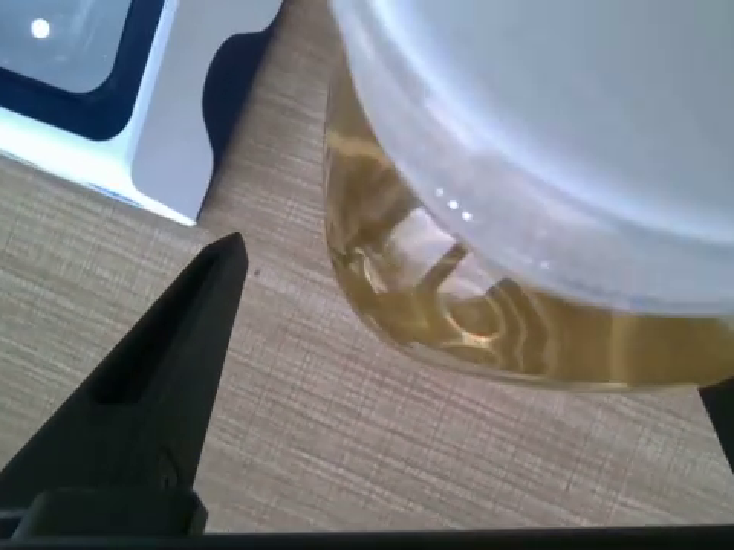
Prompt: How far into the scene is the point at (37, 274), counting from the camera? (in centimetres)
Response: Approximately 22.4 centimetres

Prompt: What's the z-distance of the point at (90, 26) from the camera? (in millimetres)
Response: Approximately 158 millimetres

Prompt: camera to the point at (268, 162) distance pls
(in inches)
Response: Approximately 8.3 inches

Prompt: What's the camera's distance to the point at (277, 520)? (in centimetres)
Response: Approximately 20.3 centimetres

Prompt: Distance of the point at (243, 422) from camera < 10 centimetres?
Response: No

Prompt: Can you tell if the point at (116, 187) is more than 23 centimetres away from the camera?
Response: No

